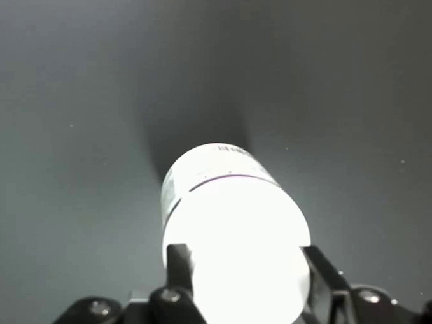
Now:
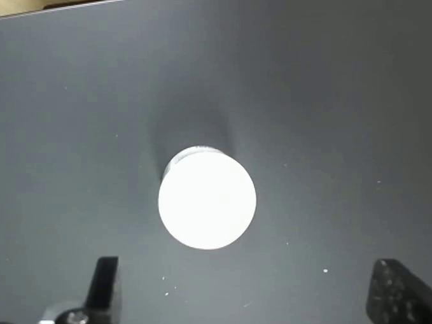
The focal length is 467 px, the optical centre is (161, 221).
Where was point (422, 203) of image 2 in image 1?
out of view
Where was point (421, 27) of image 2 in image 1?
out of view
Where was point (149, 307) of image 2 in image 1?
out of view
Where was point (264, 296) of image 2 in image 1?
hidden
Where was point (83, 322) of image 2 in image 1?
on the gripper
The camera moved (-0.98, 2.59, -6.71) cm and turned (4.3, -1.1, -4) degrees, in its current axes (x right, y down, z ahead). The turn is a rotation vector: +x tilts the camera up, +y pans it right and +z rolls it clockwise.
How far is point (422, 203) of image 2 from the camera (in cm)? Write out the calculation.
Same point in image 1: out of view, so can't triangulate
Depth by eye ~ 34.5 cm
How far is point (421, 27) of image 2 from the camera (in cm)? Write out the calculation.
Same point in image 1: out of view, so can't triangulate
Depth by eye ~ 31.8 cm
